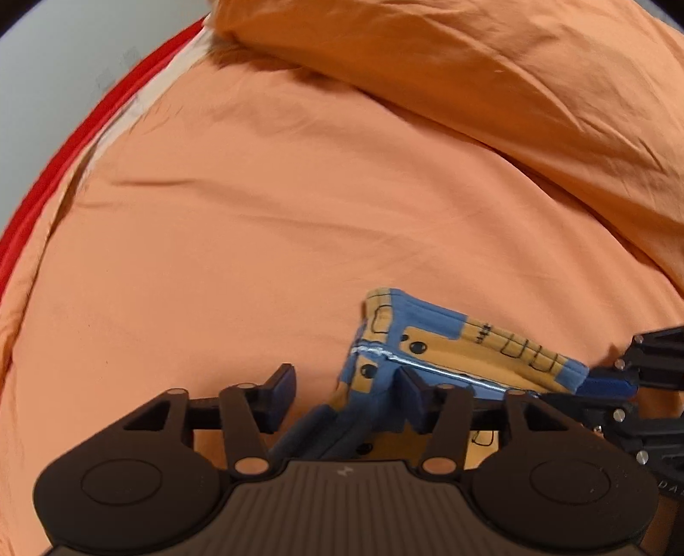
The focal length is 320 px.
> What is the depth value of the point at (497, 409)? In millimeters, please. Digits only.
83
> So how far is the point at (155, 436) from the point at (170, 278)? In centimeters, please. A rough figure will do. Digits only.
15
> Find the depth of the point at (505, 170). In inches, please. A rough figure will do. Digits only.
8
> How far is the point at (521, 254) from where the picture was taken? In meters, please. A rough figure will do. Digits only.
0.18
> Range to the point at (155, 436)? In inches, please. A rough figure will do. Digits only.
2
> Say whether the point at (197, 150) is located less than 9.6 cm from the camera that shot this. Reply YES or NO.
NO
